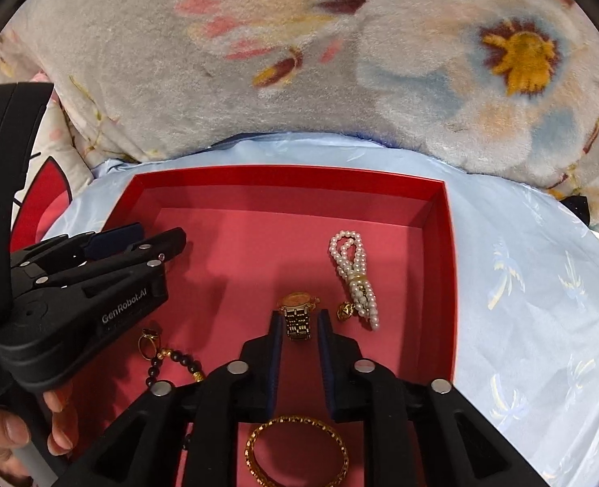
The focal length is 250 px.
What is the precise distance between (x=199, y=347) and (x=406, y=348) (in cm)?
13.2

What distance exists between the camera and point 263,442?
0.112 m

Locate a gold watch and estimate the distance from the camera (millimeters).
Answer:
(298, 314), 126 millimeters

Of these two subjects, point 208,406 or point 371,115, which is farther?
point 371,115

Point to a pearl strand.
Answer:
(354,277)

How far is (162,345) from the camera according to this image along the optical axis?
152 mm

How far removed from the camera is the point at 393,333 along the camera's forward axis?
0.135 meters

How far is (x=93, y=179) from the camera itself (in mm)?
335

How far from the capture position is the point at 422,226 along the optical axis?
0.163 metres

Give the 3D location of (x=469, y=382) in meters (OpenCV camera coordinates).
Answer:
(0.105, 0.083, 0.110)

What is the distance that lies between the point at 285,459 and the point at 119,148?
46.2cm

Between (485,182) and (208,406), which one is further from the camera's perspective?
(485,182)

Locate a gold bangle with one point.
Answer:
[298,454]

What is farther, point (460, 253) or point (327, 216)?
point (327, 216)

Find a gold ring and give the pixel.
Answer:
(148, 341)

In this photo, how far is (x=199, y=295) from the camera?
0.554 feet

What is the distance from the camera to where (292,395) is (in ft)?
0.415

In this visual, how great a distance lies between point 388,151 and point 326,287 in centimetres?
13.7

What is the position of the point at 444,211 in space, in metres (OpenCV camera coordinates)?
(0.079, -0.019, 0.120)

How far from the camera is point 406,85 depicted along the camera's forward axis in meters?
0.156

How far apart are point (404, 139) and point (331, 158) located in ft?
0.241
